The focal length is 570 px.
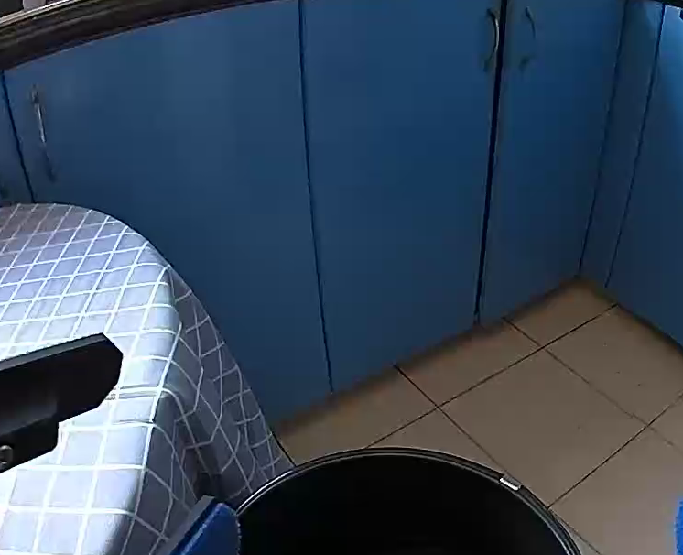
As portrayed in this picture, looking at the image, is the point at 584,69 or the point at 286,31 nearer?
the point at 286,31

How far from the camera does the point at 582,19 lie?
3.005 ft

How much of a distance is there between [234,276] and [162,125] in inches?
10.11

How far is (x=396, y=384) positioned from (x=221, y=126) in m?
0.647

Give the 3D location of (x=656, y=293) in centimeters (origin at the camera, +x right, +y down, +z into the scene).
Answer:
(71.0, 2.5, 113.3)

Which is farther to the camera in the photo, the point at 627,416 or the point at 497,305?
the point at 497,305

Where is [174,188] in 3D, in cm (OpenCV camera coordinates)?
(-22.0, -11.7, 70.6)

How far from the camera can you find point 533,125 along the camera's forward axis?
3.250 ft

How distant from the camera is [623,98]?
104.5cm

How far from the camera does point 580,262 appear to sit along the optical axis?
131.1cm

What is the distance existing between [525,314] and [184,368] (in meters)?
1.088

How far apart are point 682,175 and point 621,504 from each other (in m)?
0.667

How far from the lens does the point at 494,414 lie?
3.409 ft

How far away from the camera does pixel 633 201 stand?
3.672 ft

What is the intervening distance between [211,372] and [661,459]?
88.7 centimetres

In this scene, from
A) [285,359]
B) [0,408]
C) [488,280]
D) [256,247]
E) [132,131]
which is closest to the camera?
[0,408]

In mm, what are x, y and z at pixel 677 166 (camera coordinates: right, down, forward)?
(667, -246, 983)

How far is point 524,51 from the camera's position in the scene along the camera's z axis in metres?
0.889

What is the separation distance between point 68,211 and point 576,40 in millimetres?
906

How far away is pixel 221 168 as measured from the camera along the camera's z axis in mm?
731

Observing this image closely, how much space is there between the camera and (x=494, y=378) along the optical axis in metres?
1.116

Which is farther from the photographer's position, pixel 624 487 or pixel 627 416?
pixel 627 416

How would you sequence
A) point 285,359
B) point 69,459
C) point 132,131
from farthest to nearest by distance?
point 285,359 → point 132,131 → point 69,459
